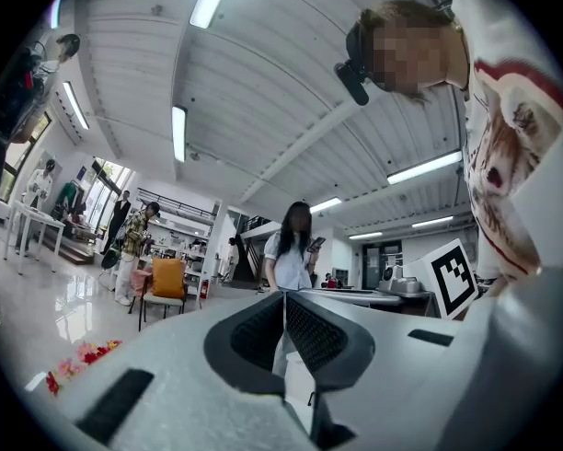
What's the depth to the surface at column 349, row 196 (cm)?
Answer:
Maybe 324.5cm.
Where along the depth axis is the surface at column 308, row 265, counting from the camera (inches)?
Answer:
Roughly 43.7in.
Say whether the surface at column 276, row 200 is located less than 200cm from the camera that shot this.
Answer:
no
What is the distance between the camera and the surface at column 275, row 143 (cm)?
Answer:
212.6cm.
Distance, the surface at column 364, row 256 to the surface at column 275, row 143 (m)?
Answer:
Around 6.069m.
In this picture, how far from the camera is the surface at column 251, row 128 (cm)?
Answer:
It's about 188.7cm away.
